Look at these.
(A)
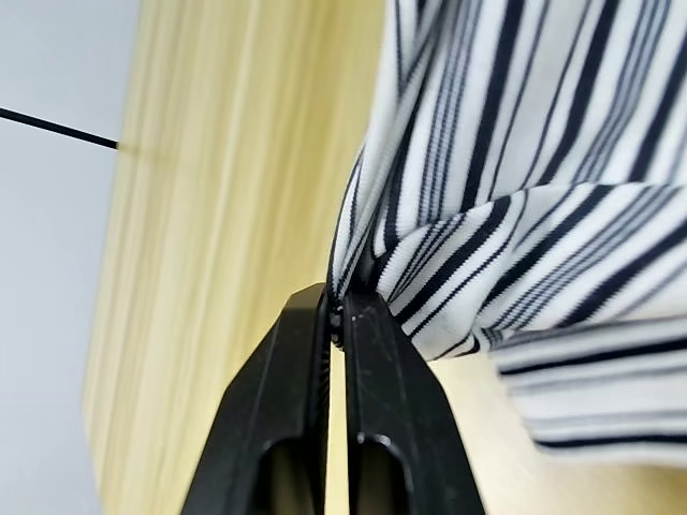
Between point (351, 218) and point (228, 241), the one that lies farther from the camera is point (228, 241).
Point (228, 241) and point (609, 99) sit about 25.3 cm from each other.
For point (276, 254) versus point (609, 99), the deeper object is point (276, 254).
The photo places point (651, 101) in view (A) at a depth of 8.5 cm.
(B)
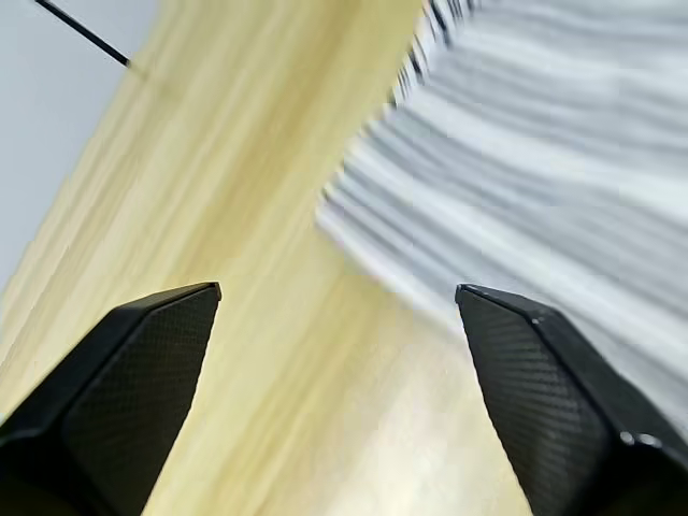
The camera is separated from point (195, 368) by 8.4 cm.
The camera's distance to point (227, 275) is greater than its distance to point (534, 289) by 11.9 cm.
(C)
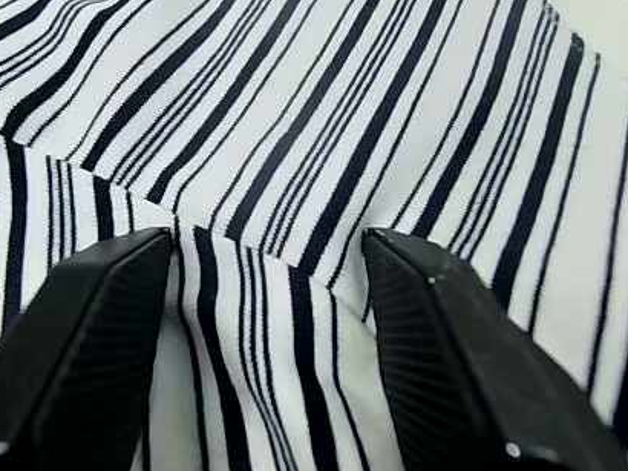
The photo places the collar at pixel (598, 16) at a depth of 13.4 cm.
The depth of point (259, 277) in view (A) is 23.6 cm.
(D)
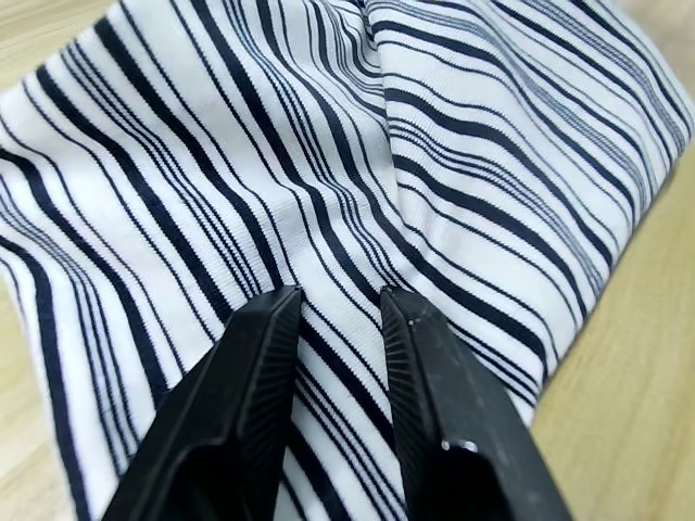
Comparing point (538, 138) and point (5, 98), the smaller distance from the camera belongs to point (5, 98).
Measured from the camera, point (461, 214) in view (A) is 9.2 cm away.
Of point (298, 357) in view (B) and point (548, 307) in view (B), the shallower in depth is point (548, 307) in view (B).
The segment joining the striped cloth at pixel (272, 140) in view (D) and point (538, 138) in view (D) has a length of 9.7 cm.
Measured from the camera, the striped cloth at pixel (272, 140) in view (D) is 10.8 cm away.
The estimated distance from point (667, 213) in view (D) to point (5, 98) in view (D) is 24.0 cm.
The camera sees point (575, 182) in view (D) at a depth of 11.9 cm.
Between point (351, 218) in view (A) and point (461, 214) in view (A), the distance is 3.1 cm.
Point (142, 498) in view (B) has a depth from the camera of 6.3 cm.
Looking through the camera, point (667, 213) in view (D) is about 14.2 cm away.
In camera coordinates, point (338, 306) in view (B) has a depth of 17.9 cm.
